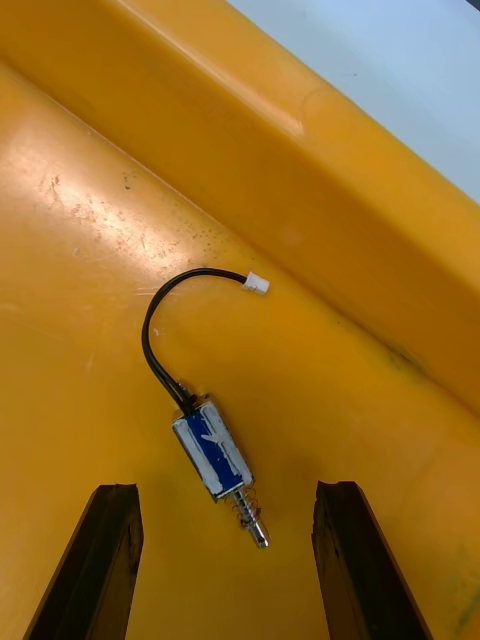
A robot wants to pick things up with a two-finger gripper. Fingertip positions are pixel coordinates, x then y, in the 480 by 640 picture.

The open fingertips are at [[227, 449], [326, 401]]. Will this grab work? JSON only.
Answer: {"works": false, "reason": "finger_hits_object"}

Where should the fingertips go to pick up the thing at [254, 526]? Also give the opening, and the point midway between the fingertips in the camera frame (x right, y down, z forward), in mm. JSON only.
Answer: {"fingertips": [[159, 470], [258, 414]], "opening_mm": 38, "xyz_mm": [-7, 45, 135]}

